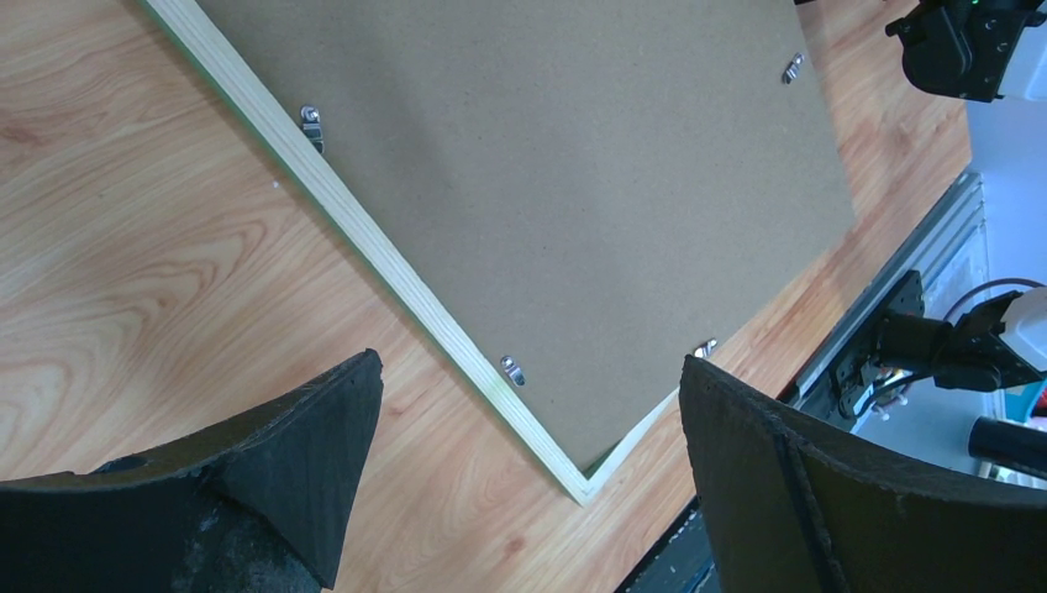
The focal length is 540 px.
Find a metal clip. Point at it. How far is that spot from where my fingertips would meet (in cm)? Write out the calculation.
Where the fingertips would meet: pixel (528, 364), depth ≈ 14.9 cm
Metal clip: pixel (310, 114), depth ≈ 25.5 cm
Ahead = object depth − fingertip depth = 25.5 − 14.9 = 10.6 cm
Right of the fingertips ≈ -10.5 cm
Down from the fingertips ≈ -10.7 cm
Total distance = √(ahead² + right² + down²) = √(10.6² + (-10.5)² + (-10.7)²) = 18.4 cm
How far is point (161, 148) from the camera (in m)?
0.23
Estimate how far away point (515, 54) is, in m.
0.31
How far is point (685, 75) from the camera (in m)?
0.39
